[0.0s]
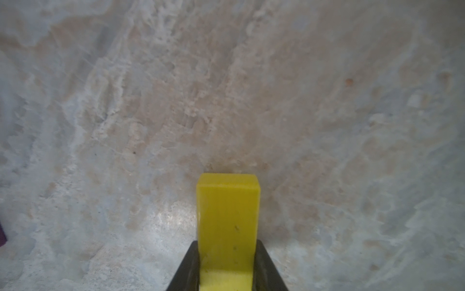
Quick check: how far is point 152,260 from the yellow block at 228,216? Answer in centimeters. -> 7.0
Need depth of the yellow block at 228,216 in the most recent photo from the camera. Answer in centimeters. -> 7.6
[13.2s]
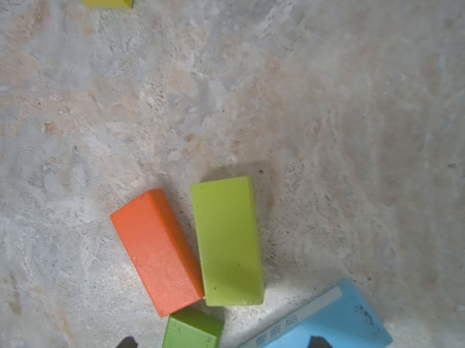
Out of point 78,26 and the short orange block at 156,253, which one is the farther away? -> point 78,26
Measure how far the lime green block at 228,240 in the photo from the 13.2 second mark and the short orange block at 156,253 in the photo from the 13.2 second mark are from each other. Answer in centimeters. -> 4.0
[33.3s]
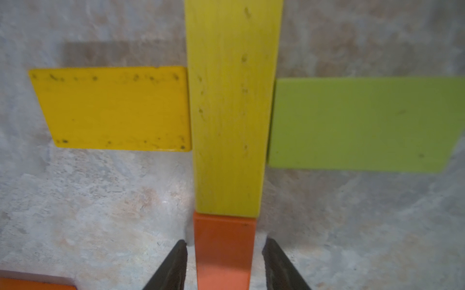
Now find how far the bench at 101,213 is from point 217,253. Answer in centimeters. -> 7.9
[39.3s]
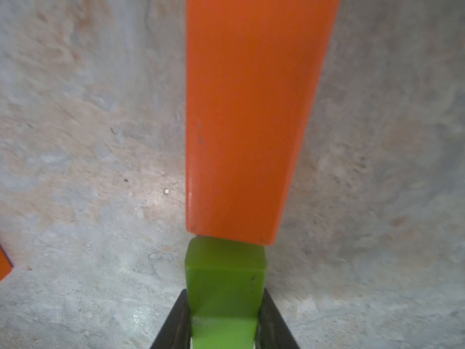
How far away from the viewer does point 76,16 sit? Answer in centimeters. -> 5.5
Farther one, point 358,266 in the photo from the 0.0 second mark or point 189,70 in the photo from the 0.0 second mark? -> point 358,266 in the photo from the 0.0 second mark
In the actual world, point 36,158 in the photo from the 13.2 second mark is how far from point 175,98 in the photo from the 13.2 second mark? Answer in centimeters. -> 10.3
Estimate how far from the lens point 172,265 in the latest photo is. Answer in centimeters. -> 9.3
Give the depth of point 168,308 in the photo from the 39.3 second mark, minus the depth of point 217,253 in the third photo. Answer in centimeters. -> 3.0
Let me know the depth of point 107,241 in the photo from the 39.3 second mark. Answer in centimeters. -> 9.0
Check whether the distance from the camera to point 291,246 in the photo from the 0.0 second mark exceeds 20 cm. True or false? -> False.
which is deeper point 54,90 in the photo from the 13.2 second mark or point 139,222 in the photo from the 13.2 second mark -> point 54,90 in the photo from the 13.2 second mark
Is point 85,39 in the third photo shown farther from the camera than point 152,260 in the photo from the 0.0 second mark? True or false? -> False.
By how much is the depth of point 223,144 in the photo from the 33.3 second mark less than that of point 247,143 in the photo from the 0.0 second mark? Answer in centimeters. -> 2.1
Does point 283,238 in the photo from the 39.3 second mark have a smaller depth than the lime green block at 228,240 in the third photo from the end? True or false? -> True.
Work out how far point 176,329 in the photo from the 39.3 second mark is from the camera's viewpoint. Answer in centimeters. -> 6.5
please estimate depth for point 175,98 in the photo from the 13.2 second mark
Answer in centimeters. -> 14.7
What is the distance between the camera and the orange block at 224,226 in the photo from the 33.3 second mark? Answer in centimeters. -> 7.2
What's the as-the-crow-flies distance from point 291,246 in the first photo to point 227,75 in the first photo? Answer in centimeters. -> 10.0
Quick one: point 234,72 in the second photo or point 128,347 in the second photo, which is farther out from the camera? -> point 234,72 in the second photo
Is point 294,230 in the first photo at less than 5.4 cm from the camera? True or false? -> False.
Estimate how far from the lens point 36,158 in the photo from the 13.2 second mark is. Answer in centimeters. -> 16.5
